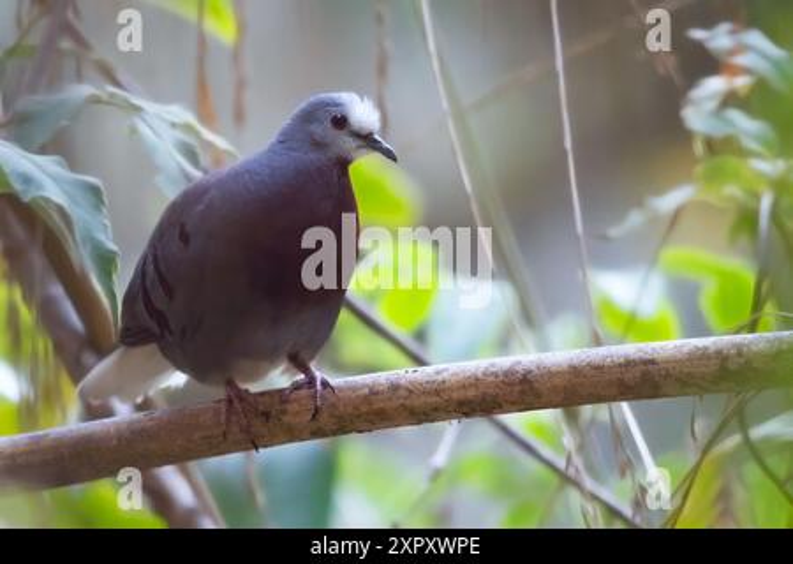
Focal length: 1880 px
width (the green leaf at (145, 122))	3.6 cm.
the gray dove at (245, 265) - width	8.3 cm.
